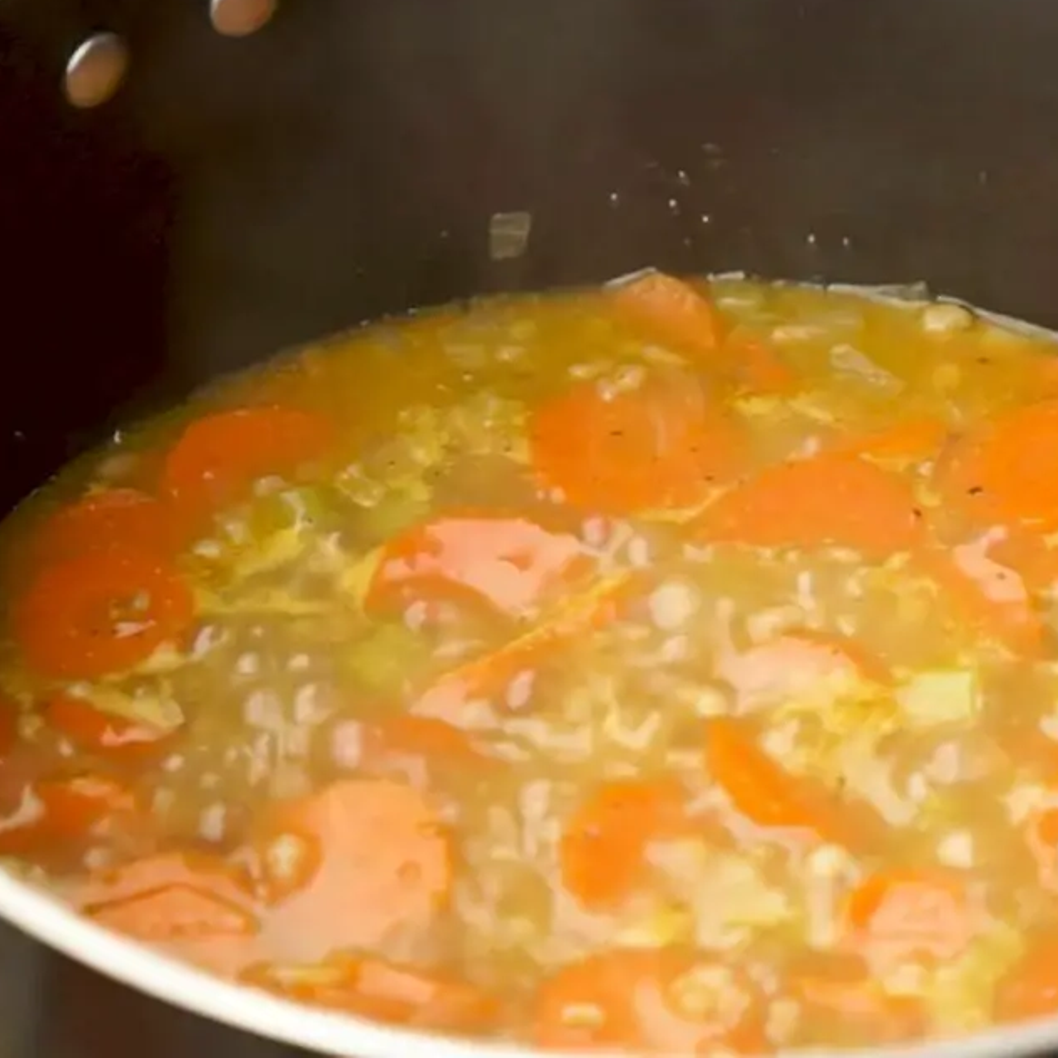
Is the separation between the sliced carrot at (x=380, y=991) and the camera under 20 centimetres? No
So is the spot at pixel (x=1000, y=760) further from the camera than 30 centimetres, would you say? Yes
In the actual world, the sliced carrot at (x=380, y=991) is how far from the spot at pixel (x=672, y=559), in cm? 9
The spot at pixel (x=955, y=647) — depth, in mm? 450
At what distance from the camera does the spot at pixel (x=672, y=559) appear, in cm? 46
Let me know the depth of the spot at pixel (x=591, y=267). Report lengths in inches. 20
